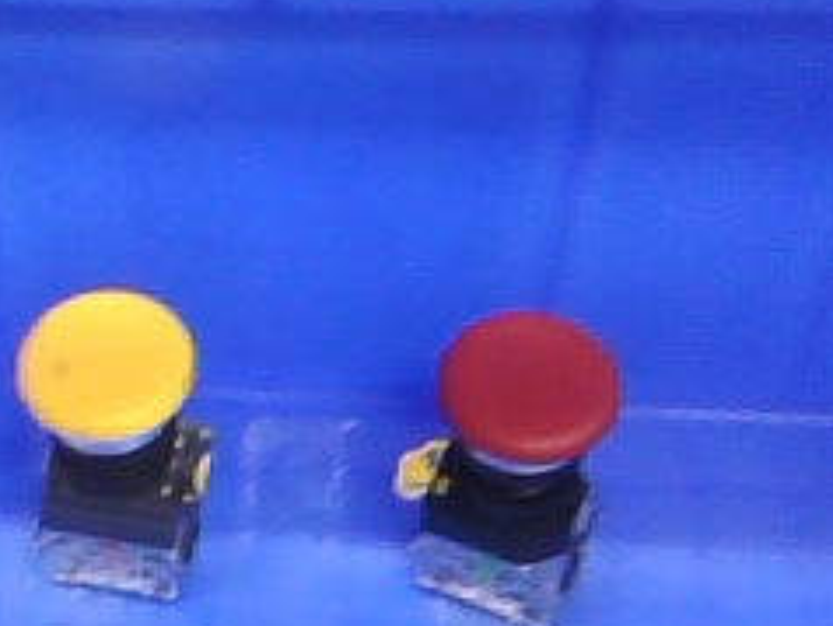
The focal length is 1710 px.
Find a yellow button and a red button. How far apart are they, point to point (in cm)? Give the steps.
Yellow button: at (103, 368), depth ≈ 35.4 cm
Red button: at (530, 382), depth ≈ 34.9 cm
Offset across the image ≈ 8.7 cm
Depth offset = 35.4 - 34.9 = 0.5 cm
Total distance = √(offset across the image² + depth offset²) = √(8.7² + 0.5²) = 8.7 cm
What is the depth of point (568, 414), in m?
0.344
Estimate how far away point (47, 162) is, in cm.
38.4
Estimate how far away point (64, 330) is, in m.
0.360
